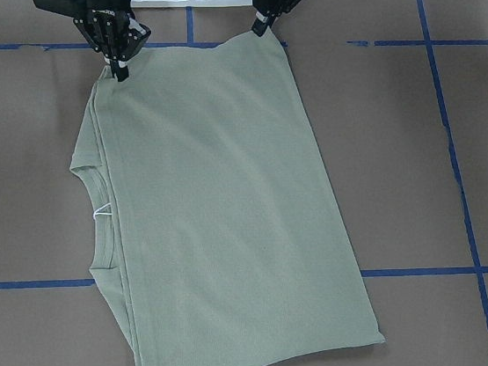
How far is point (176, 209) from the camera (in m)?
0.873
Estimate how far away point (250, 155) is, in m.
0.900
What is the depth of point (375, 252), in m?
0.859
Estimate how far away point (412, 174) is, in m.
0.917
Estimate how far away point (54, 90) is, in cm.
95.4
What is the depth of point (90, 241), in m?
0.848
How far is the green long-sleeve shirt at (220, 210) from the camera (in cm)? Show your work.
Endpoints: (111, 245), (329, 174)
True size ~ 33.1 cm
Apparent size = sqrt((329 - 111)**2 + (245 - 174)**2) = 229 px
Focal length ~ 610 px
Depth = focal length * true size / apparent size = 610 * 33.1 / 229 = 88.2 cm
